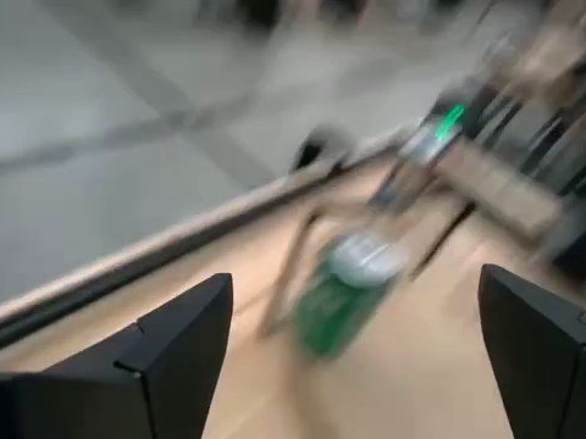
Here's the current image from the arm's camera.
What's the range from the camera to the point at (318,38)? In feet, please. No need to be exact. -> 11
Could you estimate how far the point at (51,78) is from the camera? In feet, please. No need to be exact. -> 7
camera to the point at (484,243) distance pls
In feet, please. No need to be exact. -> 2
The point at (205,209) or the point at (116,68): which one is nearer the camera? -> point at (205,209)
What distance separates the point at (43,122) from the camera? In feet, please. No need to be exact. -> 6
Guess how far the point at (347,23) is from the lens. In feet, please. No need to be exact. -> 13
